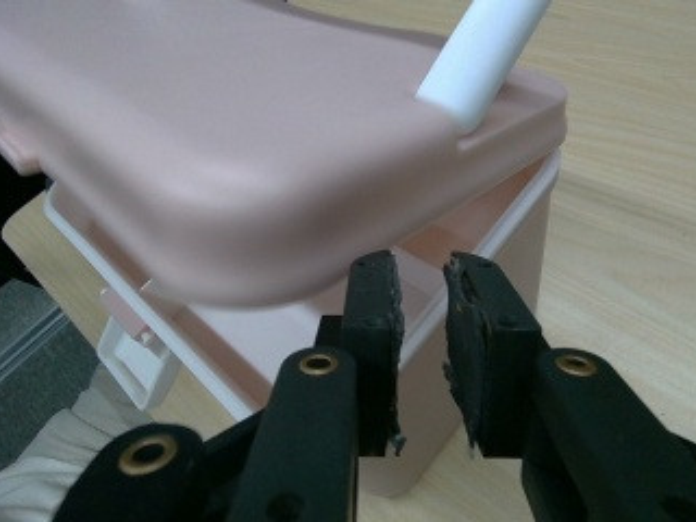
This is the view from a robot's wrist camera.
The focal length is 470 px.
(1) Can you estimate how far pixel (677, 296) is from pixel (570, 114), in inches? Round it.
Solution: 7
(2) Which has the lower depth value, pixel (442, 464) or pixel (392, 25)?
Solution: pixel (442, 464)
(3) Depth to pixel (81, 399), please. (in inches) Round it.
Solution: 16
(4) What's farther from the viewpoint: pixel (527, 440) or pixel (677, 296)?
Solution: pixel (677, 296)
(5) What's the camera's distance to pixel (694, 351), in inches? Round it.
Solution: 9
